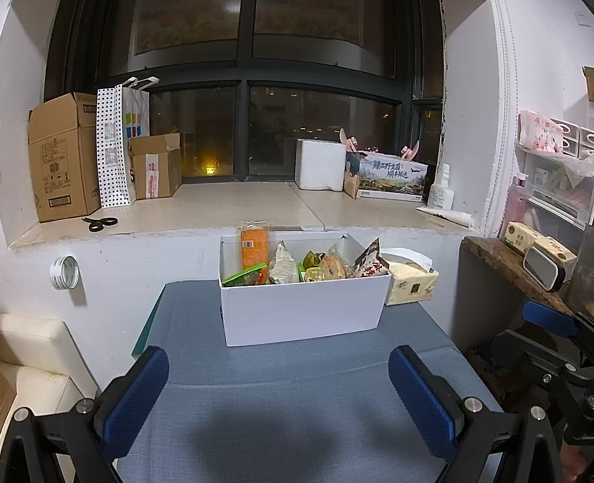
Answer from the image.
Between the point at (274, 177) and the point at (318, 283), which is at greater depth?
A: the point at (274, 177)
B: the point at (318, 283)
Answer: A
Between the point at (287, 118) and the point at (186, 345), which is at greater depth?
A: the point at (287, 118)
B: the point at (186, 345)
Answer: A
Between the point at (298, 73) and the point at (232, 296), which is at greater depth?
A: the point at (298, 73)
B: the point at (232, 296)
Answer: A
